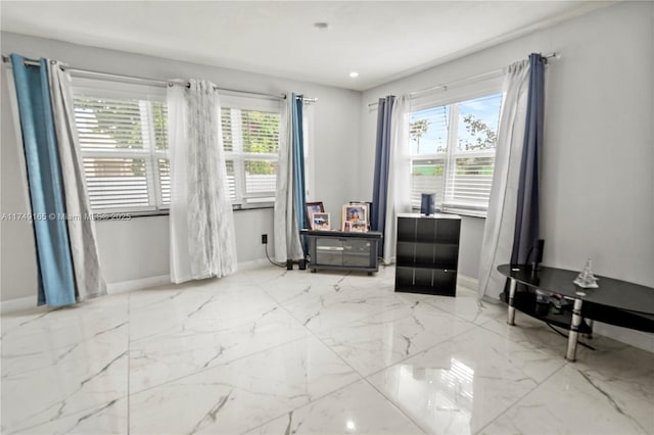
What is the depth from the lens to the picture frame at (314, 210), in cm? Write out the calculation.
Edges: (313, 201), (313, 228)
Actual size across the line of sight: about 32.7 cm
Size in pixels = 228 - 201 = 27 px
Focal length: about 320 px
Depth = focal length * actual size / size in pixels = 320 * 32.7 / 27 = 387.6 cm
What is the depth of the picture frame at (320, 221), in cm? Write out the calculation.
Edges: (311, 221), (329, 221)
Actual size across the line of sight: about 21.2 cm
Size in pixels = 329 - 311 = 18 px
Depth = focal length * actual size / size in pixels = 320 * 21.2 / 18 = 376.9 cm
